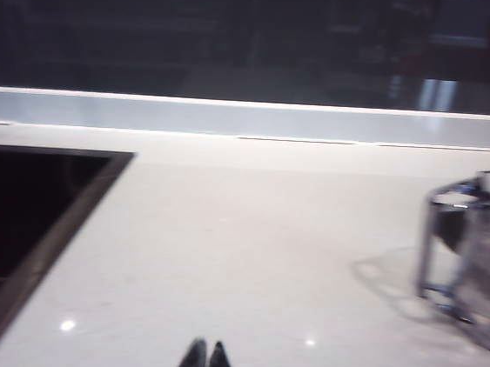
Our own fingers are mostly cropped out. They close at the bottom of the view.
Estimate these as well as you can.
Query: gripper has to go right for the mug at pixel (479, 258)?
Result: Yes.
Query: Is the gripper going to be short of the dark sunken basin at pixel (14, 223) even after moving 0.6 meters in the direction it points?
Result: No.
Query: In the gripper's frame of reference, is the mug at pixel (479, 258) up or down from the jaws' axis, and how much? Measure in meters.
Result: Down 0.071 meters.
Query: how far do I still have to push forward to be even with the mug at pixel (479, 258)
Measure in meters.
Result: 0.131 meters.
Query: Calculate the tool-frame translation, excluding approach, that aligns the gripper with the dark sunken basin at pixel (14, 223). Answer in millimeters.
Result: Left 211 millimeters / down 122 millimeters.
